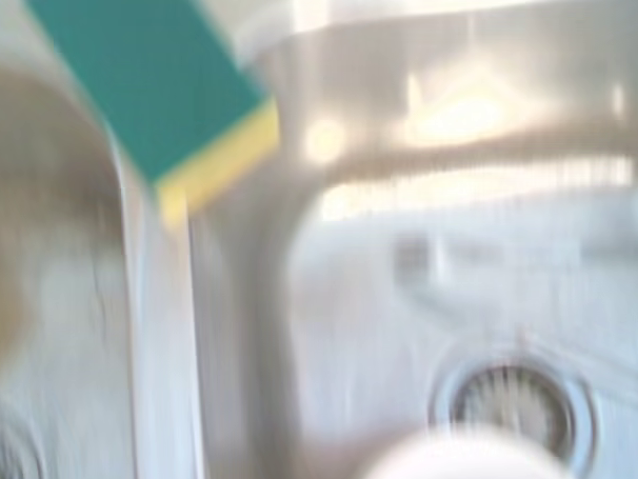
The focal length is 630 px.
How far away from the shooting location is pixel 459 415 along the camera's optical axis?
46.1 cm

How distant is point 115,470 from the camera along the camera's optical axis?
46.1cm

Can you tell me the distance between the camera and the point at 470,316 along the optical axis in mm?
472

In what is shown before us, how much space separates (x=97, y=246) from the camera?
493 mm

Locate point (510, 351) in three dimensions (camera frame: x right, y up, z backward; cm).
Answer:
(14.2, -8.3, -46.7)

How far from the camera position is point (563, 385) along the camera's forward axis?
0.46 meters

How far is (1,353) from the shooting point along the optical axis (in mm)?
479

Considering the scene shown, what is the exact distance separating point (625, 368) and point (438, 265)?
0.15 m

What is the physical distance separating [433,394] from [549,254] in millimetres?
137

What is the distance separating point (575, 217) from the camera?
0.48 meters

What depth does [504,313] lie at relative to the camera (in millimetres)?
471

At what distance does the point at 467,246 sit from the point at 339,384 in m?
0.14

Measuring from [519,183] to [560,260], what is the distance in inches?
2.60

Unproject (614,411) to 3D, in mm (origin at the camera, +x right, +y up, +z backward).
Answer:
(214, -124, -456)

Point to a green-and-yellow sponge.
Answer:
(156, 85)
